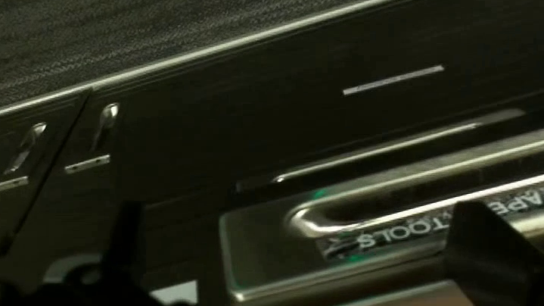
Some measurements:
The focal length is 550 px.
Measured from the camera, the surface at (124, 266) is twelve centimetres away.
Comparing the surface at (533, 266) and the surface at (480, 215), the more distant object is the surface at (480, 215).
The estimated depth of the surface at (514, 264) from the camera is thirteen centimetres.
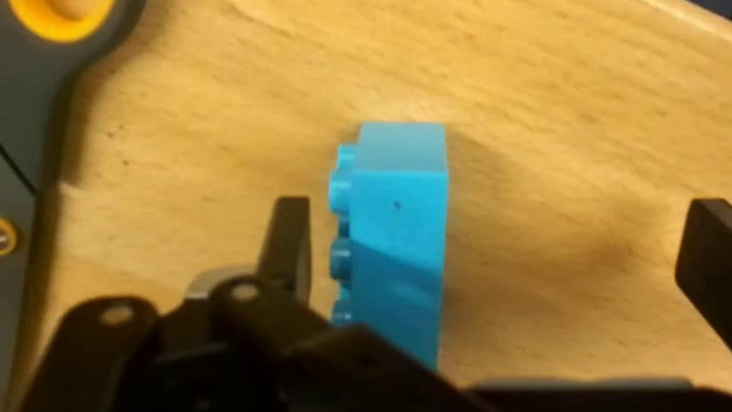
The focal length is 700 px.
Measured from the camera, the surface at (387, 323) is seventeen centimetres away.
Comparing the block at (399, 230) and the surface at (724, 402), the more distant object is the block at (399, 230).
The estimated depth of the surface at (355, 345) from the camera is nine centimetres.
